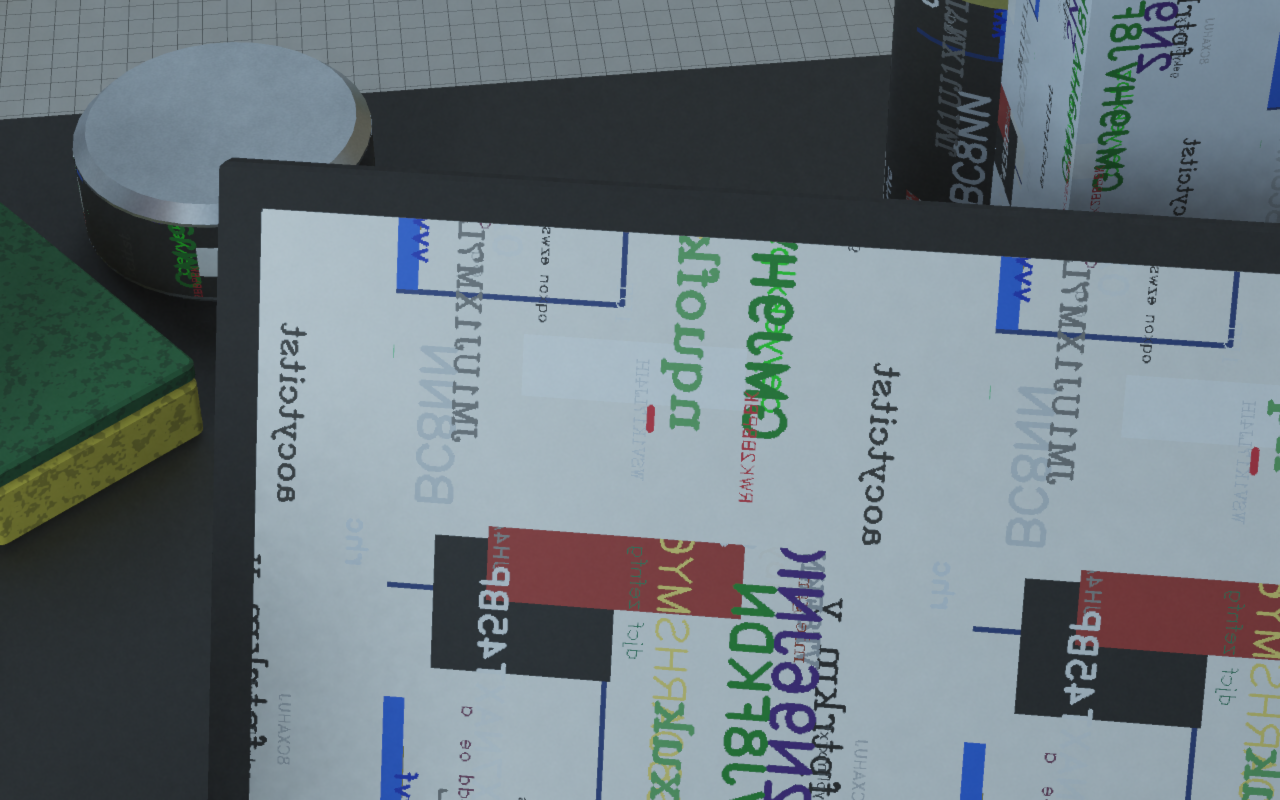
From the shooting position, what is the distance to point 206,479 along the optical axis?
77.2 centimetres

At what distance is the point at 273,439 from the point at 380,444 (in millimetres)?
22

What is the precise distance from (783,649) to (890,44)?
1.543 m

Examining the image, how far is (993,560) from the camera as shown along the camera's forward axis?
1.925 feet

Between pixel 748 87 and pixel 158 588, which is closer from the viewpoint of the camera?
pixel 158 588

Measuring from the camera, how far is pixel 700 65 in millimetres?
2083

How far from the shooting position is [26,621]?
2.408ft

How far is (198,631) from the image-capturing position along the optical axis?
0.731 metres

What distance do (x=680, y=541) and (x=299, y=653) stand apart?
0.274 feet

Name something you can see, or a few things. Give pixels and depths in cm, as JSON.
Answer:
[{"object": "can", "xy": [183, 141], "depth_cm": 82.4}]

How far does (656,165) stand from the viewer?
871mm

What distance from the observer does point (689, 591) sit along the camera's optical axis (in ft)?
1.951

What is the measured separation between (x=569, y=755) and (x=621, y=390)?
0.078 m

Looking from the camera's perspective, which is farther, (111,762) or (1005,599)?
(111,762)

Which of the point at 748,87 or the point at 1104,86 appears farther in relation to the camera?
the point at 748,87

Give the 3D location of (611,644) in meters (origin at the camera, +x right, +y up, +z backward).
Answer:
(-0.006, -0.050, -0.599)

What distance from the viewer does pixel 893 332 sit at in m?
0.579

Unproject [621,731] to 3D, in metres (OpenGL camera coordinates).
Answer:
(-0.004, -0.068, -0.603)
